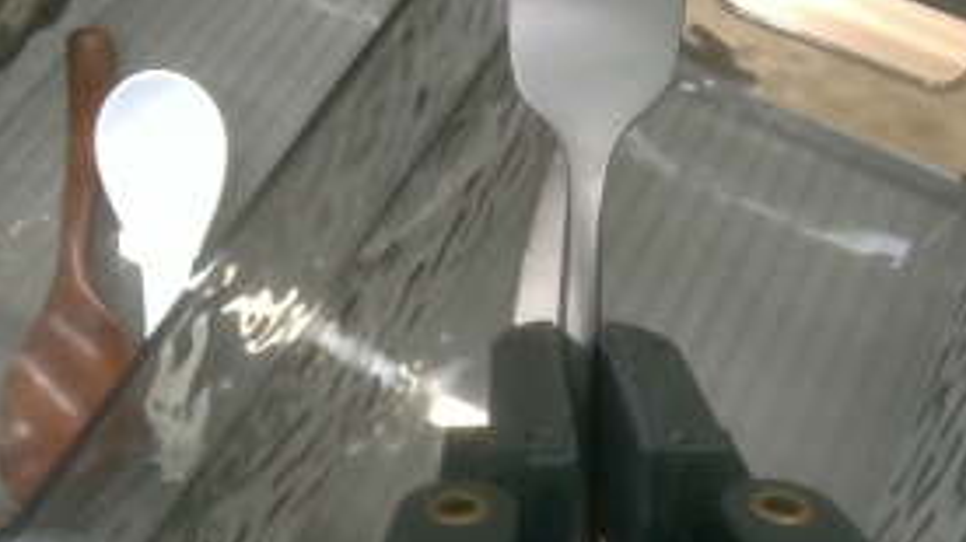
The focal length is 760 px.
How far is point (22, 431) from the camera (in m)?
0.213
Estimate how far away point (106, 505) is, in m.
0.176
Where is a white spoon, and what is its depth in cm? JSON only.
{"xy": [159, 131], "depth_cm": 25.2}
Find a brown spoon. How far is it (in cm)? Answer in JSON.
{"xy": [75, 351], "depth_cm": 22.4}
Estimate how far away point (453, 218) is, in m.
0.224
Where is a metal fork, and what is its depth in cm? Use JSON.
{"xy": [600, 78], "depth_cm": 9.2}
